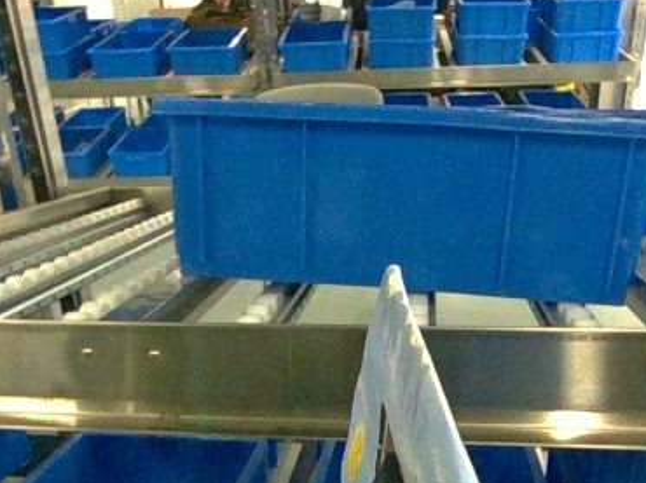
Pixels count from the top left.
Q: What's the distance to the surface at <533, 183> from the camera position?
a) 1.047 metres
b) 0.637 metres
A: b
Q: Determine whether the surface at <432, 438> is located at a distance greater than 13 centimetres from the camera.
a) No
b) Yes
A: a
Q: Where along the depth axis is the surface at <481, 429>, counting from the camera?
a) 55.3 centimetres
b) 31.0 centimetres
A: a
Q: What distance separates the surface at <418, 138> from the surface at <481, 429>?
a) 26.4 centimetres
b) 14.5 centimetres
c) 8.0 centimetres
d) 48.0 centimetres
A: a
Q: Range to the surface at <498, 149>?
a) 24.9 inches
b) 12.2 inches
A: a
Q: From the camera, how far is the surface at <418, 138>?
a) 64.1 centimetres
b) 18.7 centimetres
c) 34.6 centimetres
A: a
